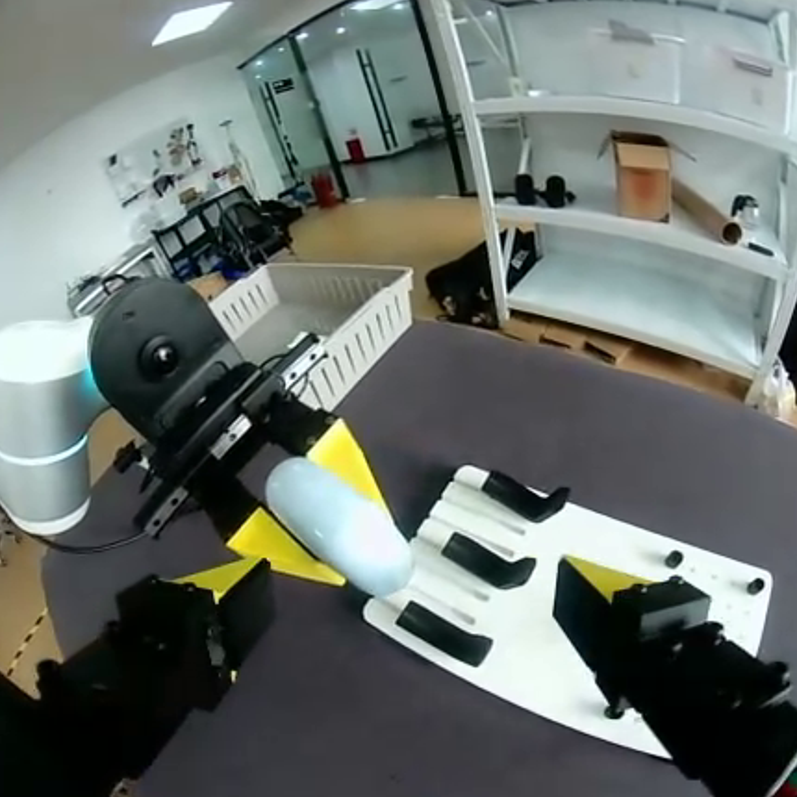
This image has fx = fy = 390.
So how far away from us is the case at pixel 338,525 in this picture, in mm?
About 111 mm.
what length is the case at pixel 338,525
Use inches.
2.3 in.
